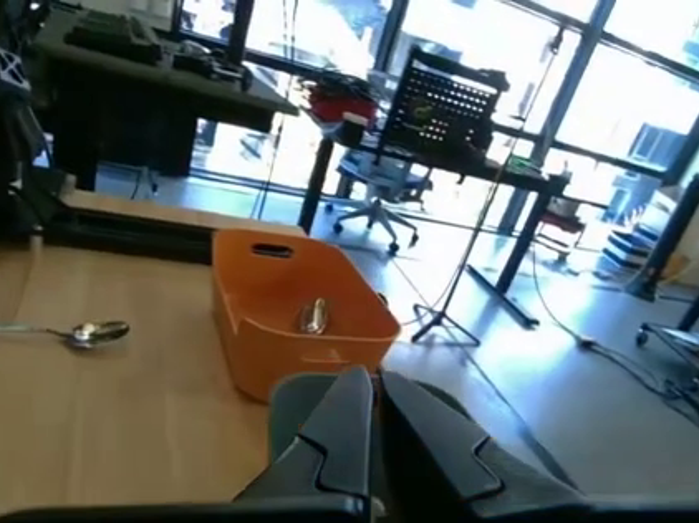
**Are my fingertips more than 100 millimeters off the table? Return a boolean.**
true

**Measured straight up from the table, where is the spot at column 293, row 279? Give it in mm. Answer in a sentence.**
It's 28 millimeters up.

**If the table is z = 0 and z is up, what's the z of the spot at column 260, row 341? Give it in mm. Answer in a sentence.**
It's 62 millimeters up.

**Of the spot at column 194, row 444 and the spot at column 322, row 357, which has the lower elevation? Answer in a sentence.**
It's the spot at column 194, row 444.

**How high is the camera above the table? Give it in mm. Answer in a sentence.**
The camera is at 289 millimeters.

